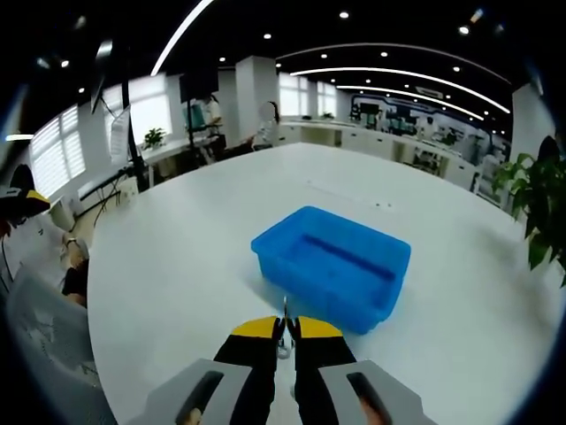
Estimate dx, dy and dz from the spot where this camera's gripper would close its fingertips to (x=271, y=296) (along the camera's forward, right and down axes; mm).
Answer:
(87, -21, 20)

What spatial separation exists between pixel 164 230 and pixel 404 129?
18.467 feet

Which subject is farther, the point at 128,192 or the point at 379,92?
the point at 379,92

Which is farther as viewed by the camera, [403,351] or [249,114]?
[249,114]

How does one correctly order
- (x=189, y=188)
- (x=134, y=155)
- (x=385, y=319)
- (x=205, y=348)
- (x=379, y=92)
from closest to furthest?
(x=385, y=319)
(x=205, y=348)
(x=189, y=188)
(x=134, y=155)
(x=379, y=92)

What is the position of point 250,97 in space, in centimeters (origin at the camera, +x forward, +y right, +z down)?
(325.3, -74.4, -276.9)

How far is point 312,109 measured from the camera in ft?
17.167

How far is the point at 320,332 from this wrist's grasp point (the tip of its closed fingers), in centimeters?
4.8

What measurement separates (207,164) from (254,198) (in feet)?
6.814

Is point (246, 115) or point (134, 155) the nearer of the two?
point (134, 155)

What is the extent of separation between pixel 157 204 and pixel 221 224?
262 mm

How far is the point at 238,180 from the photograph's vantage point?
544 mm

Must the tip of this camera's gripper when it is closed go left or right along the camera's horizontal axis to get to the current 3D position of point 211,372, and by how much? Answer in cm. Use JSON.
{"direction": "left", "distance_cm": 3.0}

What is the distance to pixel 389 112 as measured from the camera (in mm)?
4367

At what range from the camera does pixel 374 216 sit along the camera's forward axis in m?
0.355

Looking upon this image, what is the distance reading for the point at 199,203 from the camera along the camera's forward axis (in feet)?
1.396

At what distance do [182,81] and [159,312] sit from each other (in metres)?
2.099

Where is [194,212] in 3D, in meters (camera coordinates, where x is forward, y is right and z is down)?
(0.389, -0.208, -0.035)

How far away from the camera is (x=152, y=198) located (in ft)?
1.567

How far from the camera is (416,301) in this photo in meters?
0.185

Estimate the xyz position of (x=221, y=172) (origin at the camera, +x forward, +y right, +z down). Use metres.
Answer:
(0.625, -0.230, -0.199)

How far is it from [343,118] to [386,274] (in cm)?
653.7

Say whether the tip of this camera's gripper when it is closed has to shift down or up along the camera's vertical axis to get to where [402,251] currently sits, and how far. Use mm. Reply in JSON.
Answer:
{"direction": "up", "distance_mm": 33}

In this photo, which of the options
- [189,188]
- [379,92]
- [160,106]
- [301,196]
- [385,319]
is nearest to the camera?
[385,319]

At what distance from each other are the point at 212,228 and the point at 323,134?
3.534m

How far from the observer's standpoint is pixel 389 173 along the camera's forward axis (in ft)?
1.997

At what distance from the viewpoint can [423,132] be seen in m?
3.426
